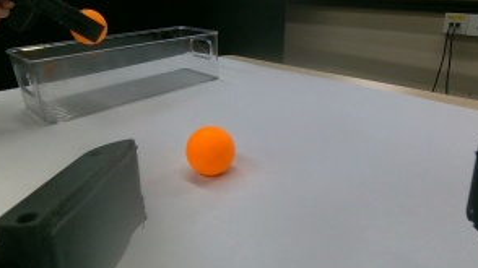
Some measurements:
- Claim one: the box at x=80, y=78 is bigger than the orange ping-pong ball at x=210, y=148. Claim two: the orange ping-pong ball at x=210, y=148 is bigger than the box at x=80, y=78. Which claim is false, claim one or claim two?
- Claim two.
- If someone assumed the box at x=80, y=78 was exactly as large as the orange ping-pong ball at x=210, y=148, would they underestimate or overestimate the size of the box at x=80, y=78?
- Underestimate.
